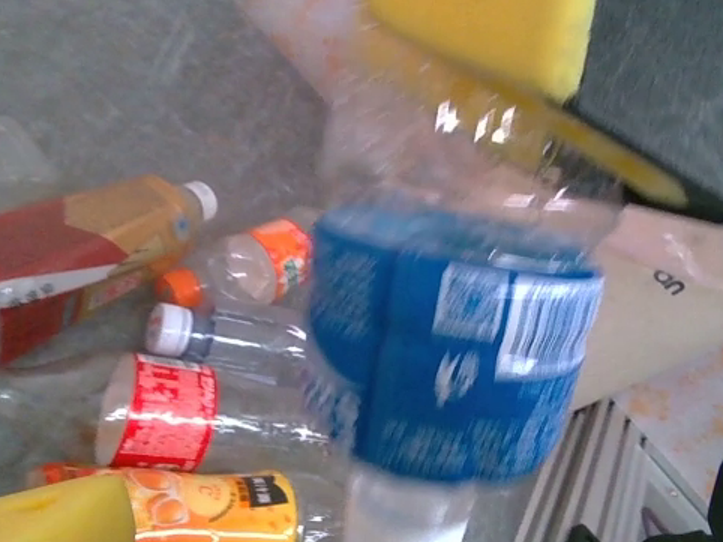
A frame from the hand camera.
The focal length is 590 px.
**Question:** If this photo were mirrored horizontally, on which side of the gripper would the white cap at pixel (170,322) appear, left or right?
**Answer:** right

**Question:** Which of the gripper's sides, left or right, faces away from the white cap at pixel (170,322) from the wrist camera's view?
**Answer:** right

